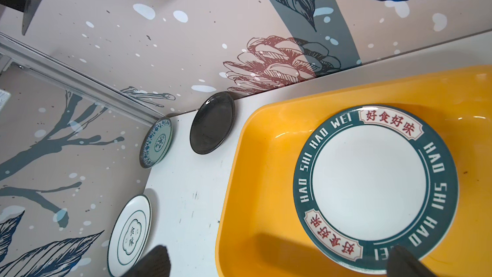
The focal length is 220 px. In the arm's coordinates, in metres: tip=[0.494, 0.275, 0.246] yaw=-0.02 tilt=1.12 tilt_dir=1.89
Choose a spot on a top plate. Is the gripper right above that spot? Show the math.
Top plate: pixel (376, 185)
Spot straight below the gripper: (379, 264)
Gap right in the image ≈ 0.013 m
Gap up in the image ≈ 0.076 m
Image right, in the arm's axes = (cos(yaw), sin(yaw)) = (cos(-0.02), sin(-0.02)) = (1.000, -0.020)
Image up, in the arm's axes = (-sin(yaw), cos(yaw)) = (0.020, 1.000)
Move = gap right × image right + gap up × image up = 0.013 × (1.000, -0.020) + 0.076 × (0.020, 1.000) = (0.015, 0.076) m
Target = tip + move = (0.494, 0.275) + (0.015, 0.076) = (0.509, 0.351) m
Length of the move = √(0.015² + 0.076²) = 0.077 m
Lined up (within 0.02 m)? 0.077 ≥ 0.02, so no
